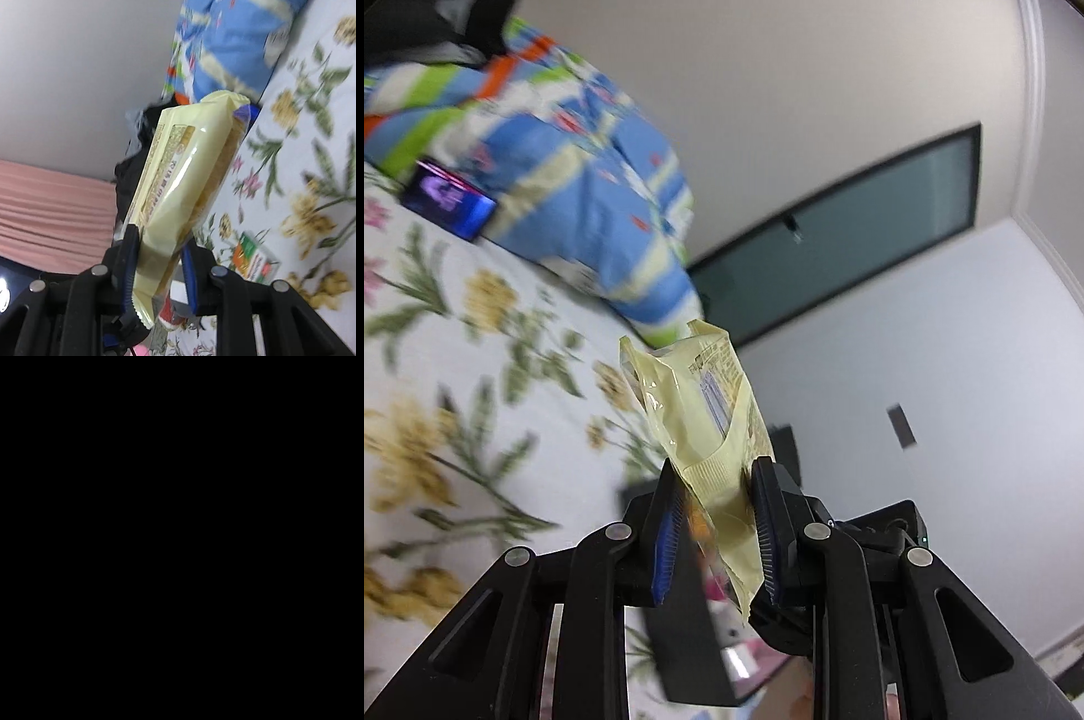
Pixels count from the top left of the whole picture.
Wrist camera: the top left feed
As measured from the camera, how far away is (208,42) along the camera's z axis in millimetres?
447

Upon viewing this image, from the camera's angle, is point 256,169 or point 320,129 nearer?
point 320,129

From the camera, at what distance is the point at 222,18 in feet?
1.301

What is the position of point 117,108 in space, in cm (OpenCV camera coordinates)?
(-38.3, -44.7, 122.6)

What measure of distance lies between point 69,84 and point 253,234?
1.264 meters

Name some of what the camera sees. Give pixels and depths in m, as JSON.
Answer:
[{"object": "pink curtain", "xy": [30, 201], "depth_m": 1.303}, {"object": "longer yellow cracker packet", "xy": [185, 175], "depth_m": 0.099}]

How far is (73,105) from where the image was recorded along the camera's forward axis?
1.178 m

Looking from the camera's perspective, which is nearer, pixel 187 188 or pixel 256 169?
pixel 187 188

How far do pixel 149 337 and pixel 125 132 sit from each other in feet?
4.297

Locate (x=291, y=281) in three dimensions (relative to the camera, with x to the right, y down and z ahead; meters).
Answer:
(0.207, 0.184, 0.297)

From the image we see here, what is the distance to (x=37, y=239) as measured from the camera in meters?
1.127

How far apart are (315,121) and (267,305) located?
36.3 cm

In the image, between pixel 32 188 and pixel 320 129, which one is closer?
pixel 320 129

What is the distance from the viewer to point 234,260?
18.86 inches

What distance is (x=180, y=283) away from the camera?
574 mm

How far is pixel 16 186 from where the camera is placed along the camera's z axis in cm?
134.4

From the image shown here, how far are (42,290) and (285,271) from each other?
15.24 inches

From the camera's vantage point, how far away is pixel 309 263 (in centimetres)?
27.0
